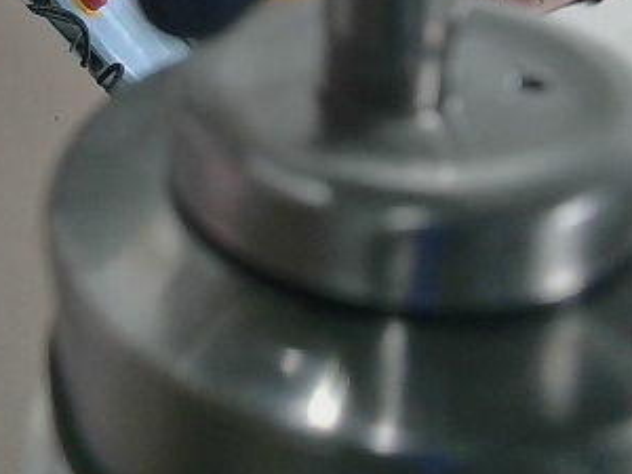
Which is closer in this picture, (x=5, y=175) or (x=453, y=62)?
(x=453, y=62)

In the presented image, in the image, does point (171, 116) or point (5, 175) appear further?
point (5, 175)

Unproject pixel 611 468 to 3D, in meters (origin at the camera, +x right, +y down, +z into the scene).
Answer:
(0.032, 0.025, 0.114)

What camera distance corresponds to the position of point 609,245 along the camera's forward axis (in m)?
0.124

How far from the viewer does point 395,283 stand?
117 mm

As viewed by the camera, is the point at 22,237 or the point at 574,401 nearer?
the point at 574,401

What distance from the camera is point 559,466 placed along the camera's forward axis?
0.112 m

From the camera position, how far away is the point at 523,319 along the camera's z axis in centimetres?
12.2

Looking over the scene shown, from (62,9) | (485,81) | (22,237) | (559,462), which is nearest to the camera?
(559,462)

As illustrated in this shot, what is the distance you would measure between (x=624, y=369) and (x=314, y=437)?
0.038 meters

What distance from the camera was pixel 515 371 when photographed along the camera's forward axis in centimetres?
11.7

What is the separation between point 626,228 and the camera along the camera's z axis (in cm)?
12.5

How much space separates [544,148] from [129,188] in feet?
0.183

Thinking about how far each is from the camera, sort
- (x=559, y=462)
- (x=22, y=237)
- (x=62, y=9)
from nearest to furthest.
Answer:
1. (x=559, y=462)
2. (x=22, y=237)
3. (x=62, y=9)

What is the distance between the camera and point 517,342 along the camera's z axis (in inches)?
4.70

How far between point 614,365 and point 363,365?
0.030m

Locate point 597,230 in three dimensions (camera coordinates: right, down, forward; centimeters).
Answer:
(3.4, -0.1, 12.2)

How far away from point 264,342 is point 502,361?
28 millimetres

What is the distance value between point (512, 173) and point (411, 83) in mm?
17

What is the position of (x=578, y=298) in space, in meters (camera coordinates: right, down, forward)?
(0.032, 0.007, 0.125)

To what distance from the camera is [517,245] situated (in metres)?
0.117

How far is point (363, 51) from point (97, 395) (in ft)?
0.180

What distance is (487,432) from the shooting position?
4.39 inches
